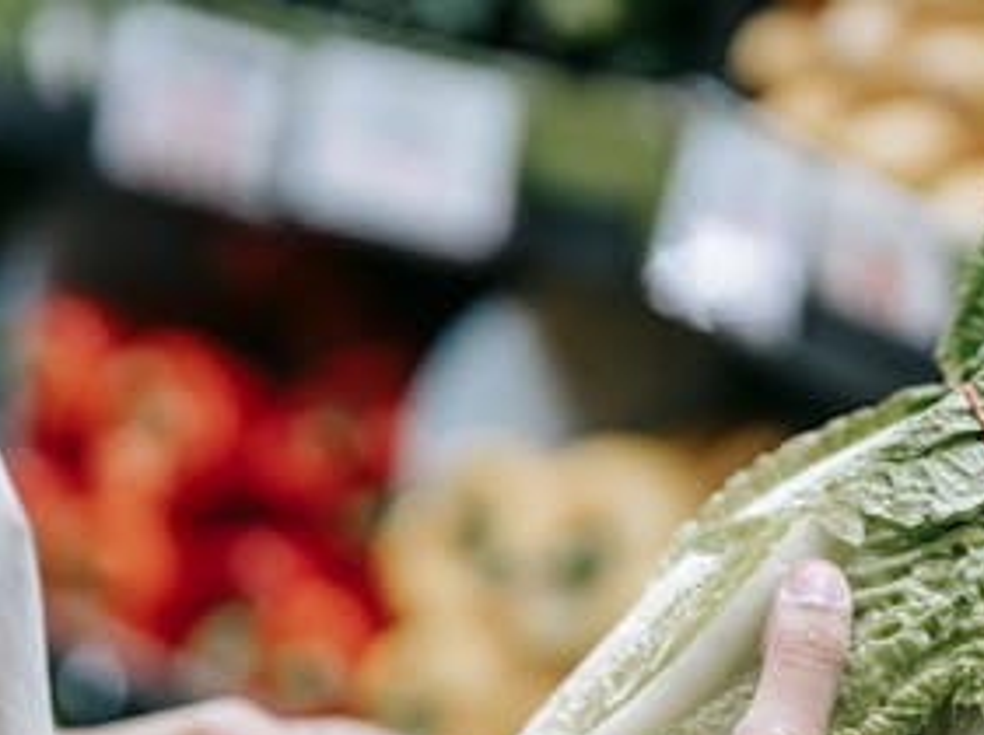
- How wide does the hand have to open to take the white price tag @ 407,148? Answer in meters. Answer in JSON.
- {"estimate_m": 0.10}
